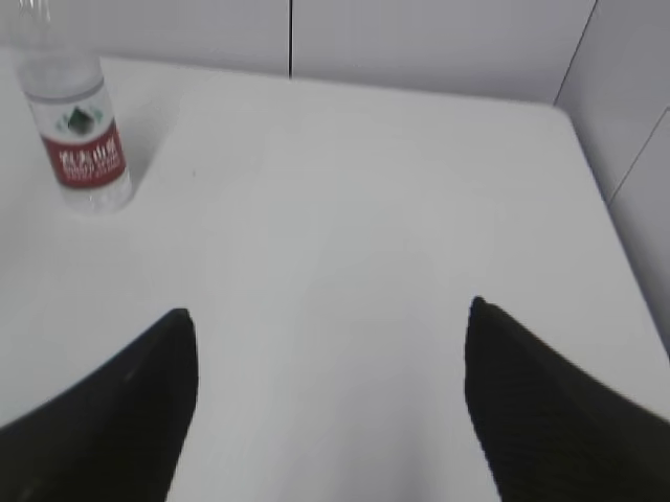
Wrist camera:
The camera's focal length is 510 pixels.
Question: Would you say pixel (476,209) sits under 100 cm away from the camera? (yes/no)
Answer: yes

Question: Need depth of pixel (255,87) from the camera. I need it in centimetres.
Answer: The camera is 66.7 cm from pixel (255,87).

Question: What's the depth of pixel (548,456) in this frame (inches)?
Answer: Its depth is about 3.2 in.

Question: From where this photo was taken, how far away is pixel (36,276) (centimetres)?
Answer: About 43.8 cm.

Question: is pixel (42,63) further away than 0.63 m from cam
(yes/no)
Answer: no

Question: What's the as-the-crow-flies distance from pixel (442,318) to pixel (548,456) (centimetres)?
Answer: I get 36.7 cm.

